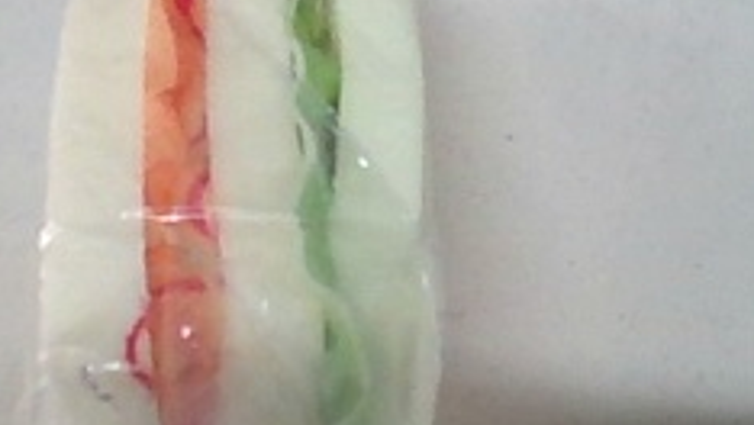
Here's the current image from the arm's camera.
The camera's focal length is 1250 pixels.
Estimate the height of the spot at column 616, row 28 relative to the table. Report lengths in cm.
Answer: 0.0
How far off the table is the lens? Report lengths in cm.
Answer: 23.0
